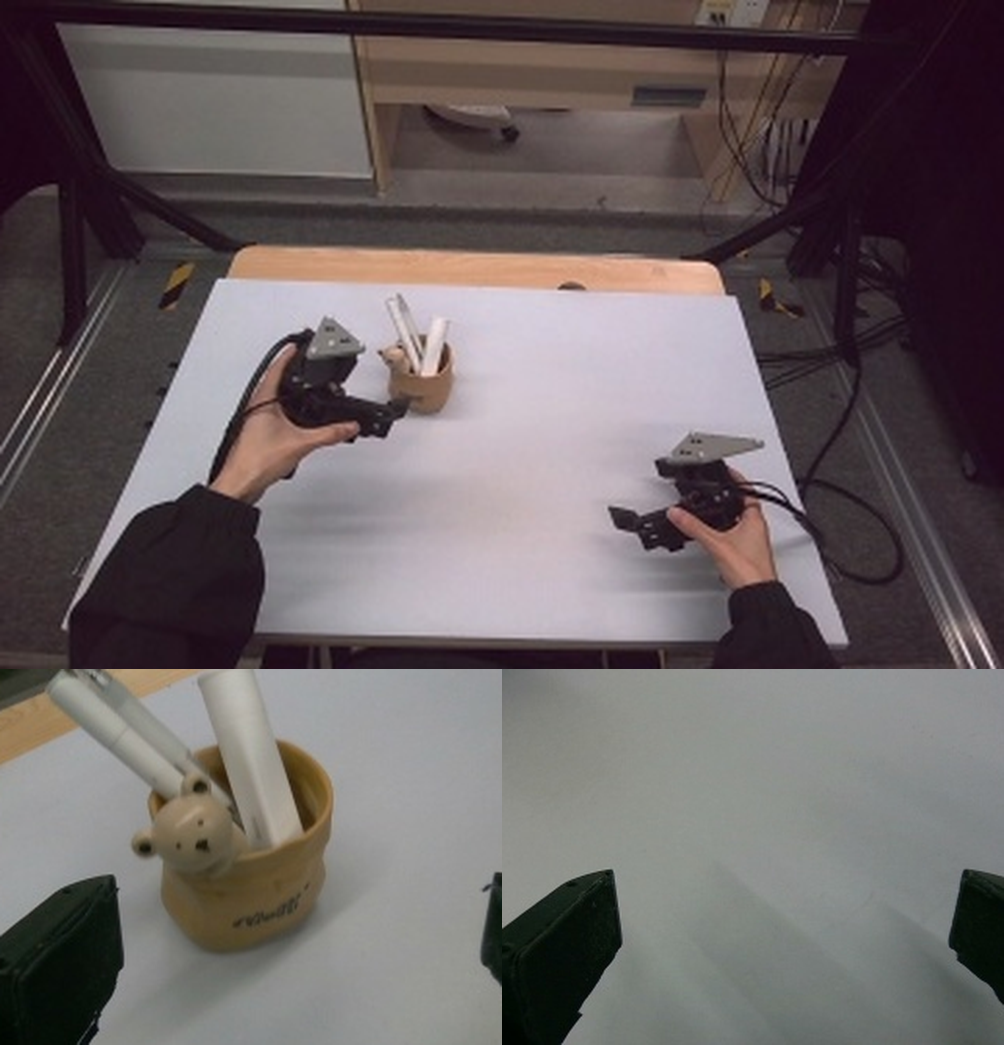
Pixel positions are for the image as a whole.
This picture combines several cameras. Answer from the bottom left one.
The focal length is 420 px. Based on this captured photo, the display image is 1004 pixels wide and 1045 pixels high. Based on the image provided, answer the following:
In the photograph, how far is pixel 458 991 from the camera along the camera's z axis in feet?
0.666

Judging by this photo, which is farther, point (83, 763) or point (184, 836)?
point (83, 763)

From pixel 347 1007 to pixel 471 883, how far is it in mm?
105

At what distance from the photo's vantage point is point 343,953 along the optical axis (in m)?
0.217

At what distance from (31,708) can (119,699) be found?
26.9 cm

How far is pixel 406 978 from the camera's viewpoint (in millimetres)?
208

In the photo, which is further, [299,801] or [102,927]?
[299,801]

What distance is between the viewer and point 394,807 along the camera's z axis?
10.69 inches

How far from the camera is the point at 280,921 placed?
0.666ft

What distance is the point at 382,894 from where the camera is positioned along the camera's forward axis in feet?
0.773

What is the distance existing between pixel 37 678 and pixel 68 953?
166.1cm

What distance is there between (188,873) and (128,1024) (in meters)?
0.091

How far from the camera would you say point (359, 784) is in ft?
0.933

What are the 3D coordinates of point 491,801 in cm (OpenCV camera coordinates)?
(15.7, -3.6, 27.2)

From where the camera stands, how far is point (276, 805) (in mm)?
168

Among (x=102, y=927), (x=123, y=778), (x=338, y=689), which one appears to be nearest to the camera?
(x=102, y=927)

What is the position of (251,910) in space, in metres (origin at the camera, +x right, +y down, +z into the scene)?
(0.000, 0.023, 0.184)

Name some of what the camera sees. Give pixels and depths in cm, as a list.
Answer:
- tan cup (251, 885): 17.0 cm
